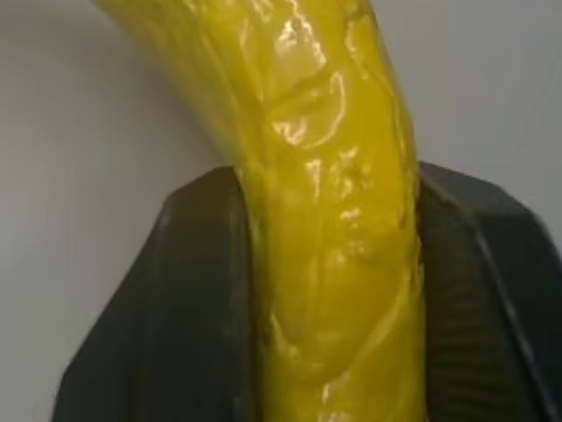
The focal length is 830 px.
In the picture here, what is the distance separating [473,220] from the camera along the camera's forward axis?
75 millimetres

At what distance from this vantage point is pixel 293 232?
0.079m

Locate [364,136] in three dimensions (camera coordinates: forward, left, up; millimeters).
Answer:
(83, -8, 8)

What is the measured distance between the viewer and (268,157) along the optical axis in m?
0.083

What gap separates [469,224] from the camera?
0.243 ft

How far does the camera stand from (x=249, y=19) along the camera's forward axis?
88 millimetres

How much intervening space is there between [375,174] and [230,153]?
0.054 ft

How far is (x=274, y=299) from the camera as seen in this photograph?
78 millimetres

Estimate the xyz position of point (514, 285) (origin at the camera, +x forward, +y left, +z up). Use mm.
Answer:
(69, -19, -6)

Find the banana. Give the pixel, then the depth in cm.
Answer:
(274, 151), 8.3 cm

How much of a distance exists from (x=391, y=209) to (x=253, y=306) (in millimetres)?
16

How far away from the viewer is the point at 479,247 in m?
0.072

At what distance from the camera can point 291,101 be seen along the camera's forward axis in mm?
85

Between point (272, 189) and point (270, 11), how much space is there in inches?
0.80

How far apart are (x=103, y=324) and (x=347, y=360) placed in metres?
0.023
